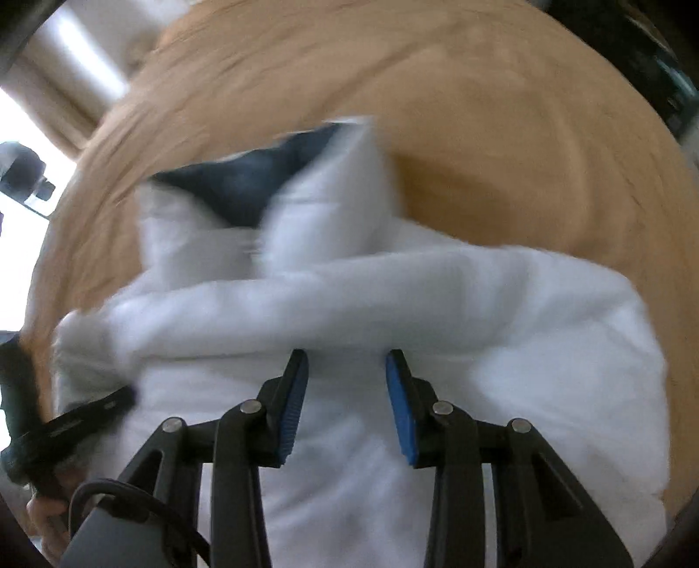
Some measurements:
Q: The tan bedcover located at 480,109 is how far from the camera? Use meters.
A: 0.148
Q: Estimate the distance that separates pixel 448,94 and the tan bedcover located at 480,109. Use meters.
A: 0.031
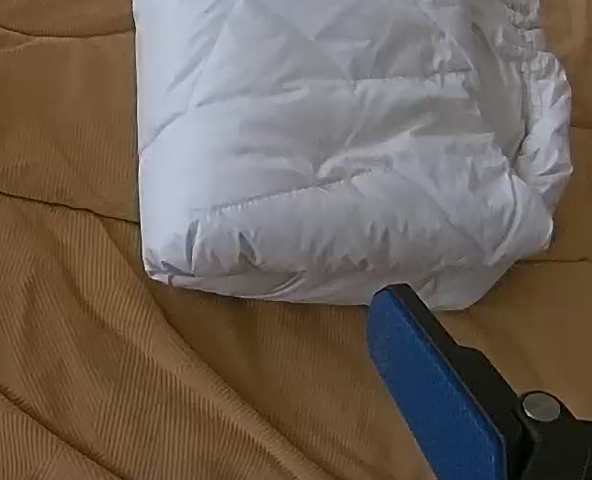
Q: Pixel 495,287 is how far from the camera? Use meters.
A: 0.424
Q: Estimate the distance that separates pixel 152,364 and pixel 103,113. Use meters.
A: 0.175
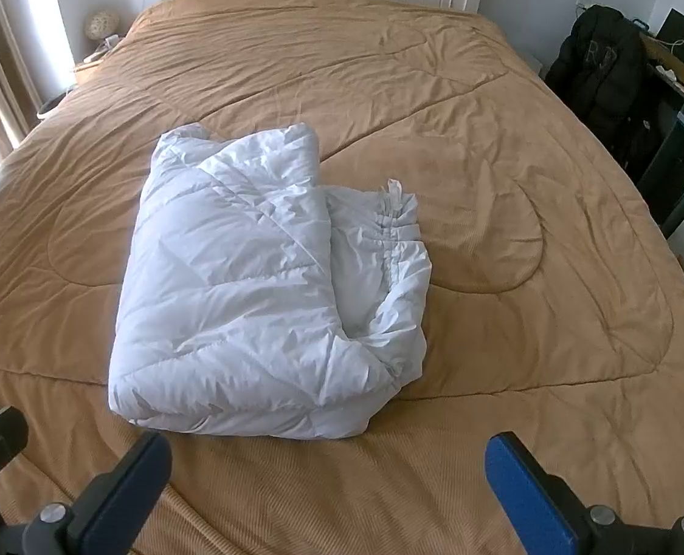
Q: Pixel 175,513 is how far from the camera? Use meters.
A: 0.311
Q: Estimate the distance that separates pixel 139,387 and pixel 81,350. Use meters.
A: 0.178
